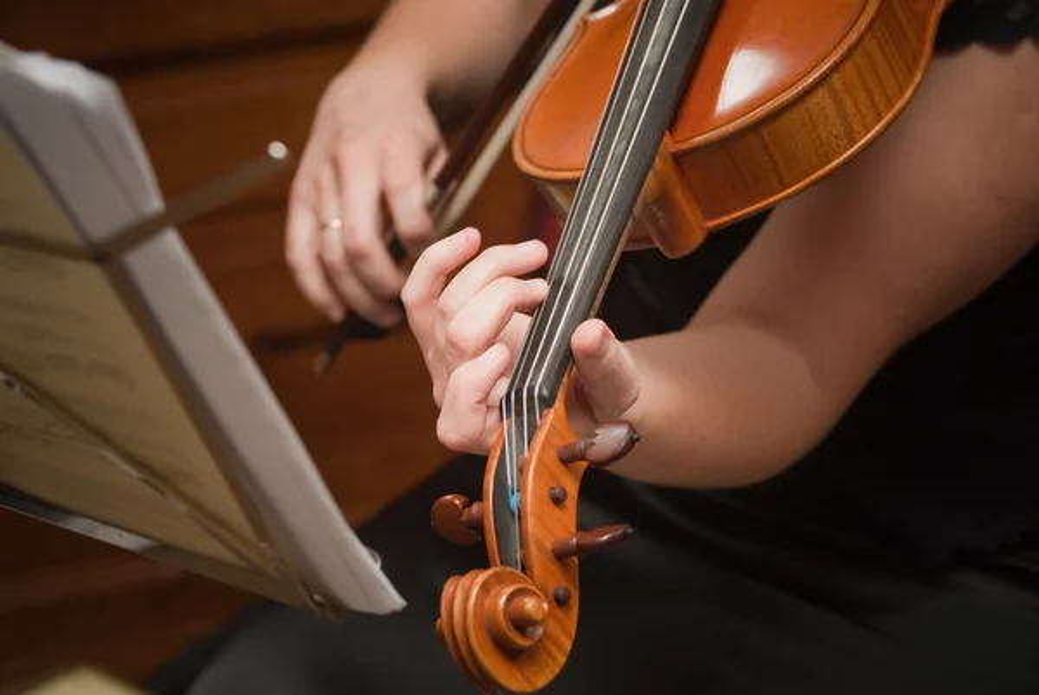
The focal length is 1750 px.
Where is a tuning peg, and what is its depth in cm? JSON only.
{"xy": [591, 541], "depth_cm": 57.8}
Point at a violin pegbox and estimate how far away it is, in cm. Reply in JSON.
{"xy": [546, 588], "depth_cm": 58.0}
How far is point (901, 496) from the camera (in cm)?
79.1
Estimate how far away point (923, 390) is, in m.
0.80
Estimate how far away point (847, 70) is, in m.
0.65
